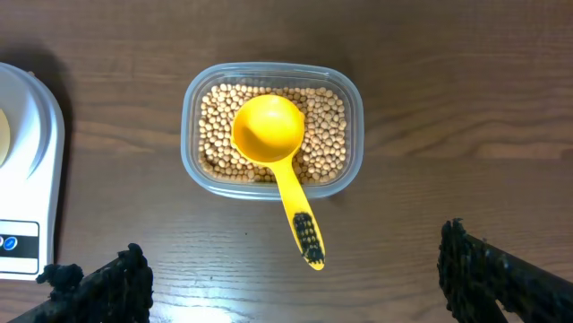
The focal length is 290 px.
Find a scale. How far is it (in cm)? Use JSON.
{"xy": [30, 166], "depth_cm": 28.6}
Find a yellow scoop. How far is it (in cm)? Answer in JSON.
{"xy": [267, 135], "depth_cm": 26.9}
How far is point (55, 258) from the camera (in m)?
0.31
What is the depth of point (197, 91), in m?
0.26
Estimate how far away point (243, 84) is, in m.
0.28
